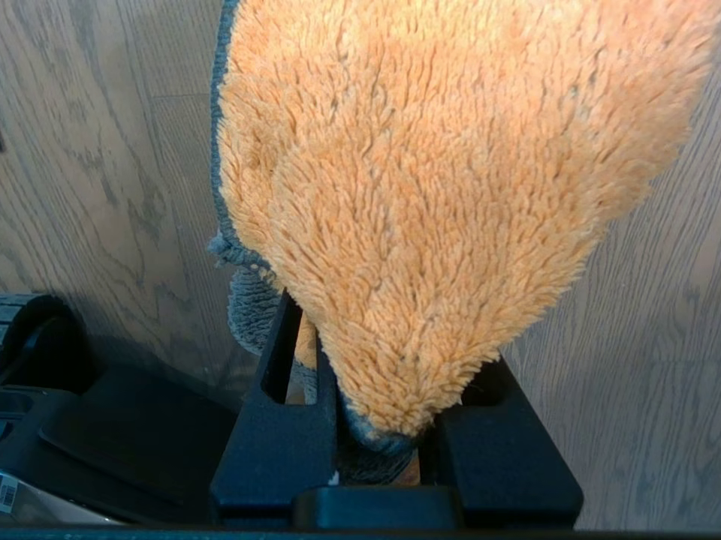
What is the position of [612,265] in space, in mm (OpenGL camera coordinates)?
(248, 4, -495)

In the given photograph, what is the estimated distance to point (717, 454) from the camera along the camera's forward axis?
61.2 cm

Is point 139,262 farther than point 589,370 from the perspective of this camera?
No

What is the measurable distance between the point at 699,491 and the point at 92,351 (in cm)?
77.8

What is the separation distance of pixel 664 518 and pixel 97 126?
830 millimetres

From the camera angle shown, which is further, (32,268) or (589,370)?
(589,370)

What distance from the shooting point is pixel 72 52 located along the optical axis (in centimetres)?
39.5

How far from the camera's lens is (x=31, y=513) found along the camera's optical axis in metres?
0.302

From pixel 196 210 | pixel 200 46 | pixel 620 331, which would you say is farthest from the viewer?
pixel 620 331

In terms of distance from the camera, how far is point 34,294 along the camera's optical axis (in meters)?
0.505

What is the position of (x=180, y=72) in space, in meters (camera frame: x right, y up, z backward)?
(-0.156, 0.171, -0.405)

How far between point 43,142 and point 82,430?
271 millimetres

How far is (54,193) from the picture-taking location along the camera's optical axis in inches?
17.83

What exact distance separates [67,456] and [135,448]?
0.171 ft

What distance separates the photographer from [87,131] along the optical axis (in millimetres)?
426

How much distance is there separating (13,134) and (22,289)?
6.82 inches

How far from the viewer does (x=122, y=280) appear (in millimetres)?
499

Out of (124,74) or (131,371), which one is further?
(131,371)

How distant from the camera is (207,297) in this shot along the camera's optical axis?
0.511 m

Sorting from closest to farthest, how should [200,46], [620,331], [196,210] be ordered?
[200,46] → [196,210] → [620,331]

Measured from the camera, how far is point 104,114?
1.376ft

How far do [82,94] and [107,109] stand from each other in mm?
24

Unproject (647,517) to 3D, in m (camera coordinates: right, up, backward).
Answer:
(0.380, -0.332, -0.664)
